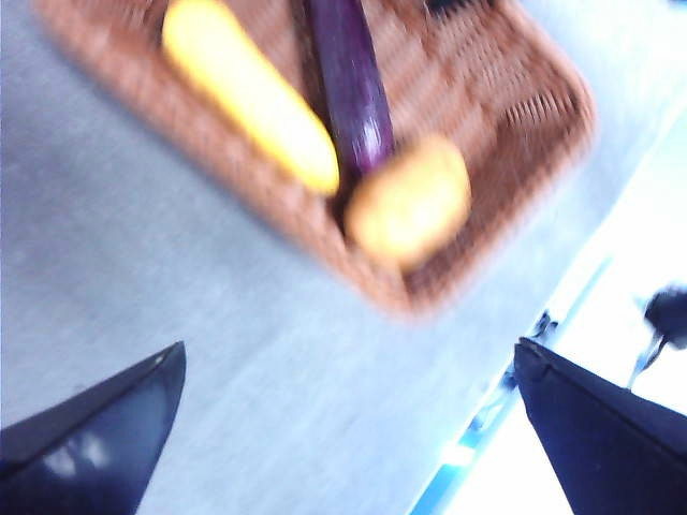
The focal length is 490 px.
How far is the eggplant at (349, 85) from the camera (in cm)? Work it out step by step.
True size ≈ 3.8 cm
Edges: (326, 90), (380, 79)
Apparent size = √((380 - 326)² + (90 - 79)²) = 55 px
Distance = focal length × true size / apparent size = 490 × 3.8 / 55 = 33.9 cm
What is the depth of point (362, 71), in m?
0.325
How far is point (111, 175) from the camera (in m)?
0.385
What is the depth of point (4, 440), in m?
0.065
